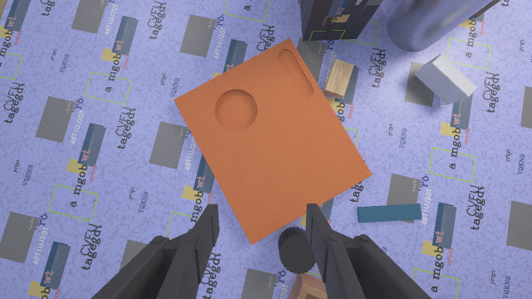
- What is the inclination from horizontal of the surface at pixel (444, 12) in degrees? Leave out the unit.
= 90
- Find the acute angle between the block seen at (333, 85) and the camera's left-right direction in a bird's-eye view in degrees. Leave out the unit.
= 71
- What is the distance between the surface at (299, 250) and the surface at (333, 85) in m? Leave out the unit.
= 0.20
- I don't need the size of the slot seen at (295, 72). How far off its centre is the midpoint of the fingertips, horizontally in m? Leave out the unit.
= 0.16
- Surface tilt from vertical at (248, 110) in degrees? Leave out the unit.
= 90
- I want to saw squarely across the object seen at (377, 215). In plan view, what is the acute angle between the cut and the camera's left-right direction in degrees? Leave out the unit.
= 87
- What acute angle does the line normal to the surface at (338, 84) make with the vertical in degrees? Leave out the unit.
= 0
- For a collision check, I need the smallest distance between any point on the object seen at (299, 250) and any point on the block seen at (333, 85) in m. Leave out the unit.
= 0.17
